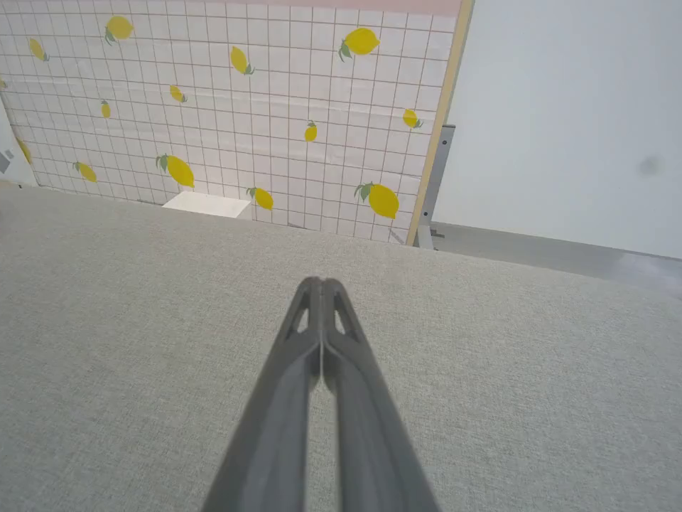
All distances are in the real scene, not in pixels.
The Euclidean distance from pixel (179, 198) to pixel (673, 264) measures 146.0 cm.
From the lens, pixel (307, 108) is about 83.2 cm away.
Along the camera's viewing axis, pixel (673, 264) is 108.5 cm out.
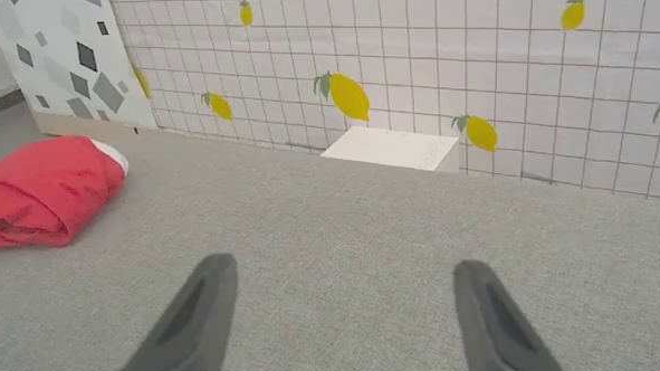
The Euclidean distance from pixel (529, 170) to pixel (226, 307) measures 90.9 cm.
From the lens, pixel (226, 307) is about 9.8 cm away.
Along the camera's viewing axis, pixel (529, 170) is 93.3 cm out.
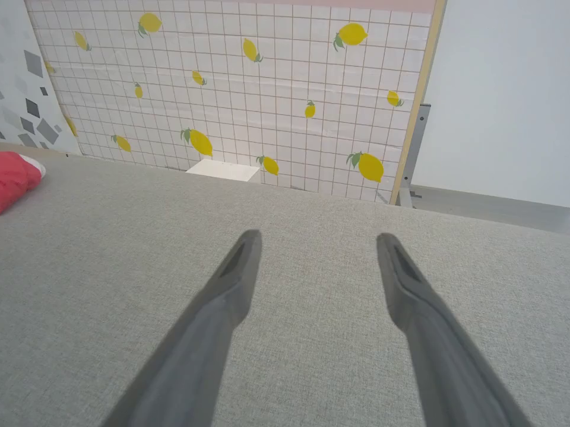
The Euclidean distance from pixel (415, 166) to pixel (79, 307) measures 103.1 cm.
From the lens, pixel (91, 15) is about 90.9 cm away.
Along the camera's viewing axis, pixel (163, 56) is 91.1 cm out.
